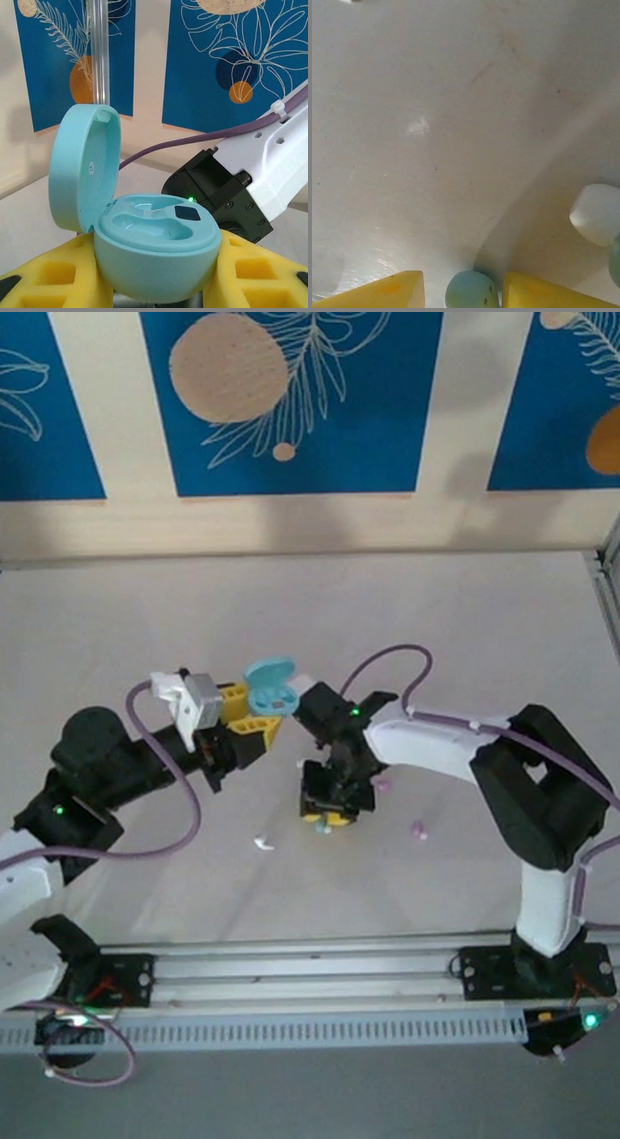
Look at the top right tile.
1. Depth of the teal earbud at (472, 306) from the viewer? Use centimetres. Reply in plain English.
8.6 centimeters, roughly.
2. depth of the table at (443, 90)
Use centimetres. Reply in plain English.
Estimated at 7.0 centimeters.
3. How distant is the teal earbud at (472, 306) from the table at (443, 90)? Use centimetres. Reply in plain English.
Estimated: 5.5 centimeters.
